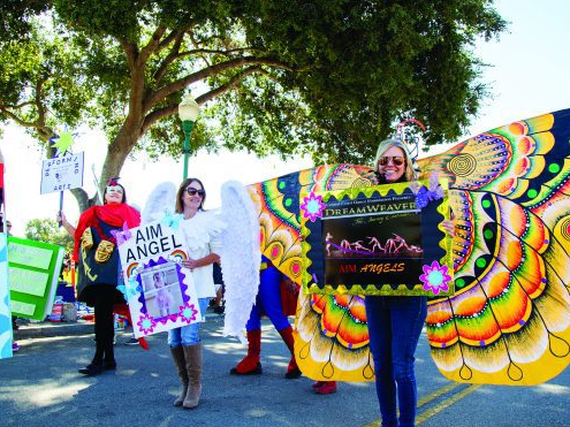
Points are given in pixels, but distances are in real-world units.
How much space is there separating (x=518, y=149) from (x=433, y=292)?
1223mm

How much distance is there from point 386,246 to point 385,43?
7.96 m

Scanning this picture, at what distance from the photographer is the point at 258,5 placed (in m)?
9.77

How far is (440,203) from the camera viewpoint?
3029 millimetres

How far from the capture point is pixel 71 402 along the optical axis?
14.5 feet

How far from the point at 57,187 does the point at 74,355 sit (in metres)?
2.27

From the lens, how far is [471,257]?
11.3 ft

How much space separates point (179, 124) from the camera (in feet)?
56.9

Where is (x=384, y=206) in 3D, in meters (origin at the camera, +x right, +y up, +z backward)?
(0.63, 0.04, -3.18)

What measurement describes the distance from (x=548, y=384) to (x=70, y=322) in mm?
9059

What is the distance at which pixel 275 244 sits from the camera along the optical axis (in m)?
4.33

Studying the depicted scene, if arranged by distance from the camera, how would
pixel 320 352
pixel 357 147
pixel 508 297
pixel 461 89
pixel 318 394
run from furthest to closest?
pixel 357 147 → pixel 461 89 → pixel 318 394 → pixel 320 352 → pixel 508 297

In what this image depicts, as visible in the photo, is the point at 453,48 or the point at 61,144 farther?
the point at 453,48

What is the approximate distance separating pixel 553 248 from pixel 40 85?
55.3ft

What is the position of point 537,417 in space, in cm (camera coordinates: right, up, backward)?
(195, -158, -383)

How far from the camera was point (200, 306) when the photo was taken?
4.23m

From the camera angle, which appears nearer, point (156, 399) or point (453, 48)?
point (156, 399)

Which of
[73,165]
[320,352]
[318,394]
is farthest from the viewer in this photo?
[73,165]

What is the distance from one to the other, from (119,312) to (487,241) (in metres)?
4.35

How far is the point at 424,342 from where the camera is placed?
25.3 feet

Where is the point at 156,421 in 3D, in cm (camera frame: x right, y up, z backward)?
(-96, -155, -383)

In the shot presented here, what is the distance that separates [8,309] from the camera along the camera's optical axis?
2893 mm
